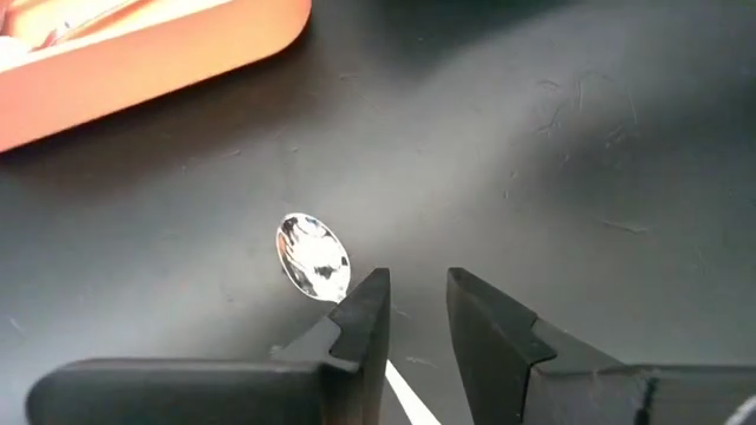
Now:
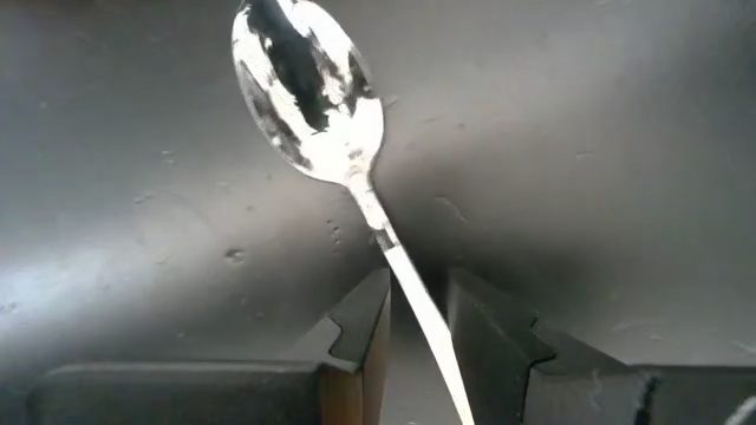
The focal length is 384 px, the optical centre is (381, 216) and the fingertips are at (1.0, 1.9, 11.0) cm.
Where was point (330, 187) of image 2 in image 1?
[326, 302]
